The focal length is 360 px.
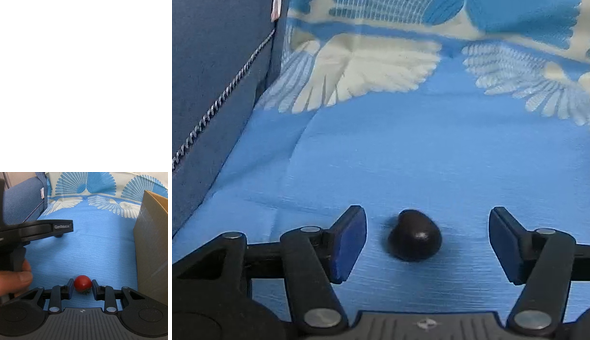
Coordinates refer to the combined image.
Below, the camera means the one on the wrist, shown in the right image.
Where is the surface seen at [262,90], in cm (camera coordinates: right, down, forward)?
(-11.5, -7.3, 32.5)

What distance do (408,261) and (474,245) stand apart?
0.041 meters

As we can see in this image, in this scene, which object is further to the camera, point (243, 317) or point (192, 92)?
point (192, 92)

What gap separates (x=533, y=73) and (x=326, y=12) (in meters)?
0.240

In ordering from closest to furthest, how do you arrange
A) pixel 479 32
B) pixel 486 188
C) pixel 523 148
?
pixel 486 188 → pixel 523 148 → pixel 479 32

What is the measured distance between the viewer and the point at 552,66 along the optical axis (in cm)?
37.3

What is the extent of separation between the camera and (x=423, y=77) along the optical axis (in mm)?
347

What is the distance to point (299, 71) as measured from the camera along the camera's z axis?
0.351 metres

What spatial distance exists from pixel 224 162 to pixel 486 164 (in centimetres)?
19.3

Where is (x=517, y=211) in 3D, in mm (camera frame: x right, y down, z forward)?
(90, 29, 225)

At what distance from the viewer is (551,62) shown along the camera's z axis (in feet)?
1.223

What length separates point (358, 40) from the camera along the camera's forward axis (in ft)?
1.237

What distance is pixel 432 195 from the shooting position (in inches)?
9.12

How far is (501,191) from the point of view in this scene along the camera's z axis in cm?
23.5

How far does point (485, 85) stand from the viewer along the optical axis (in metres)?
0.342

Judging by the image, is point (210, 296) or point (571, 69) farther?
point (571, 69)

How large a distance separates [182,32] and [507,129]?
0.830 feet
